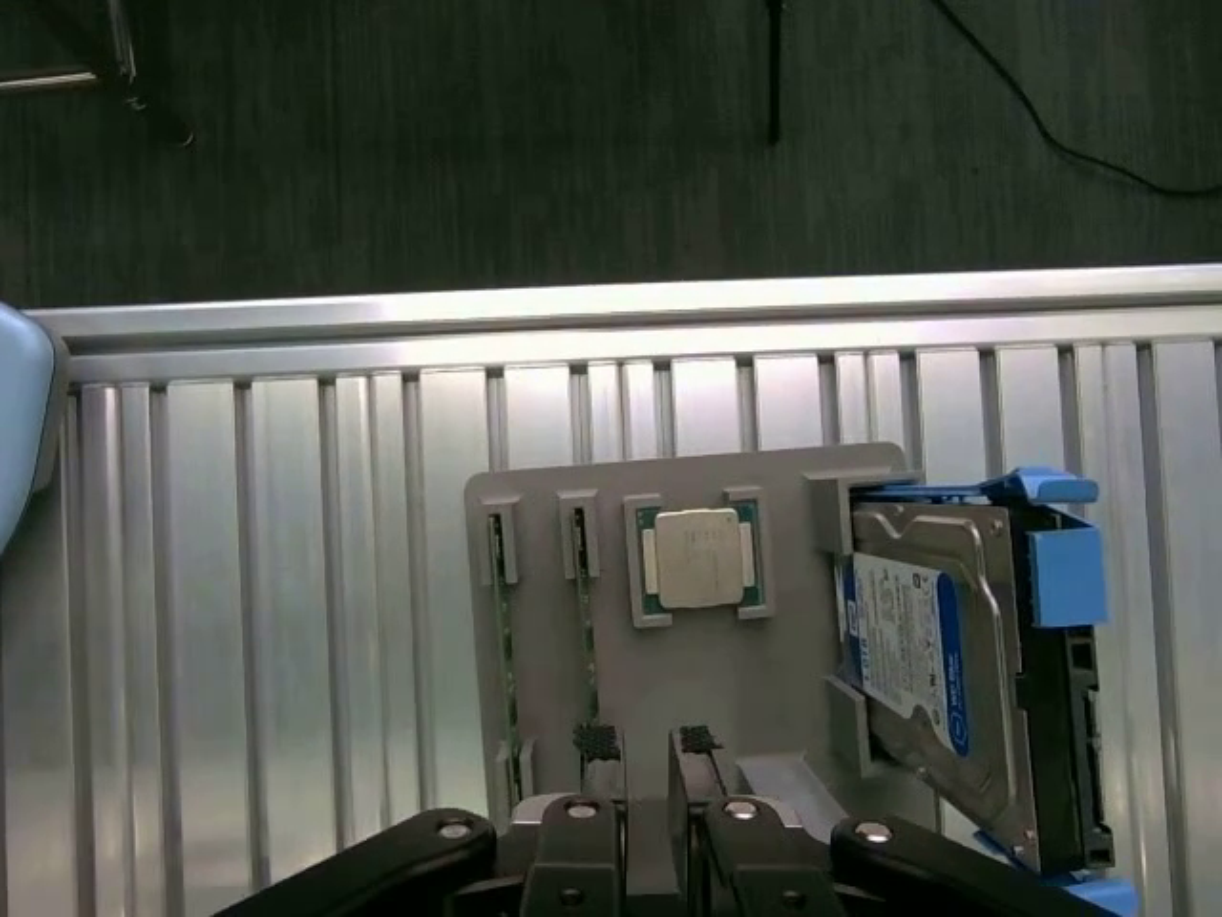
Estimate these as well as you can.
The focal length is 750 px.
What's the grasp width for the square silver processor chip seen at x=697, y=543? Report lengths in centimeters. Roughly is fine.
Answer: 4 centimeters
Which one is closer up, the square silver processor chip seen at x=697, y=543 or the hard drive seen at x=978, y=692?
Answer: the hard drive
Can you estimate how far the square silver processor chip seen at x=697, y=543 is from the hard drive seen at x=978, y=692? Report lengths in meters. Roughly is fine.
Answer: 0.14 meters
